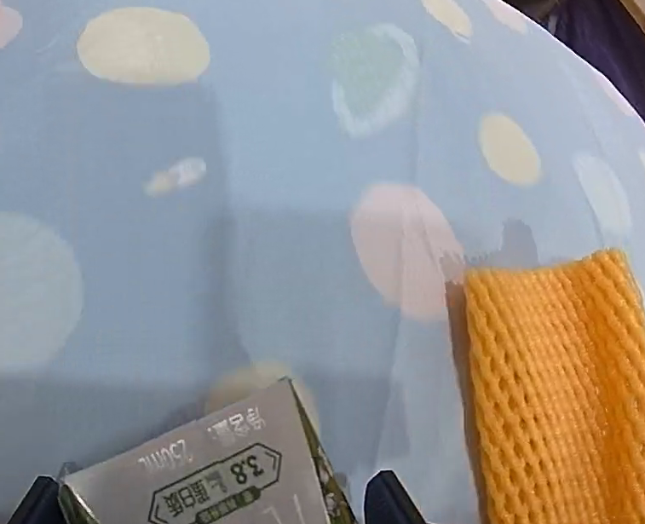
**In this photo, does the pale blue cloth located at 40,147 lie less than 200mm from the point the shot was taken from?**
yes

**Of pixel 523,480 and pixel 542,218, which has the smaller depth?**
Pretty sure it's pixel 523,480.

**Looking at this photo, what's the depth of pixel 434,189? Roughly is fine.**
Roughly 192mm from the viewpoint.

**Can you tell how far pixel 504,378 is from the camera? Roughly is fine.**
It's about 153mm away.

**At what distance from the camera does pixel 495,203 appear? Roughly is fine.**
203mm, roughly.

